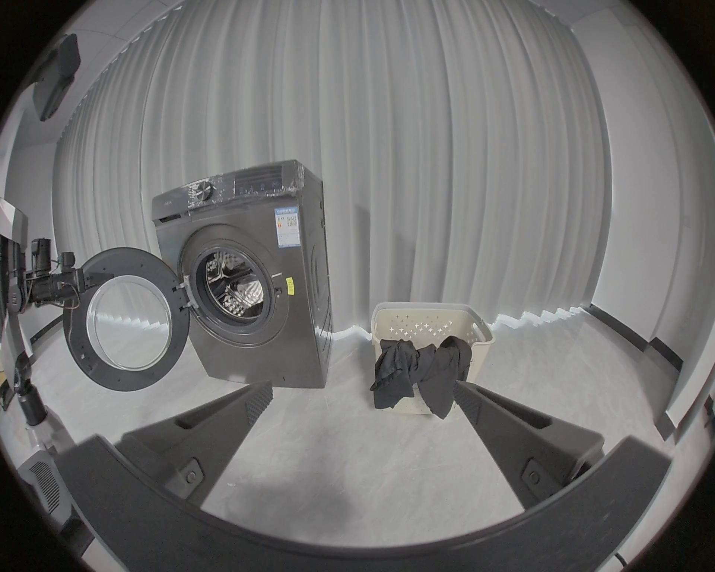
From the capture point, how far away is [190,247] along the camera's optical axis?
20.83 inches

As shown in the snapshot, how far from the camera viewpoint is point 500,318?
1149mm

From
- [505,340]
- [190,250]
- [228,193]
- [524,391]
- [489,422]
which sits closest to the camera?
[489,422]

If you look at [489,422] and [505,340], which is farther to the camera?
[505,340]

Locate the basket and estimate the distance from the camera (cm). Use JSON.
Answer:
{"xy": [432, 319], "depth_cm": 73.6}

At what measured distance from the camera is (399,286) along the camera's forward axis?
105.3cm

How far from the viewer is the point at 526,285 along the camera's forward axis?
3.312 feet

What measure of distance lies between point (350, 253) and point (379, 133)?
23.62 inches

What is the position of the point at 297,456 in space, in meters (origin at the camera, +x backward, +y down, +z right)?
(-0.486, 0.561, -0.198)

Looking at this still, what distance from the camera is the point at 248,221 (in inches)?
19.58

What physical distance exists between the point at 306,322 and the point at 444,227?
78.8cm

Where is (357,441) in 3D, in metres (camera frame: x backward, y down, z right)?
(-0.548, 0.531, -0.002)

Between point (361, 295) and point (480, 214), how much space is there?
0.78 metres

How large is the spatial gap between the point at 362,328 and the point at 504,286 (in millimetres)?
911

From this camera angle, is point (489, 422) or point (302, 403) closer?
point (489, 422)

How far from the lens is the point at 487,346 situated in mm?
489

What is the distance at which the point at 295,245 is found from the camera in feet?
1.74

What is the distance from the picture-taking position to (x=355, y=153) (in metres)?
0.80
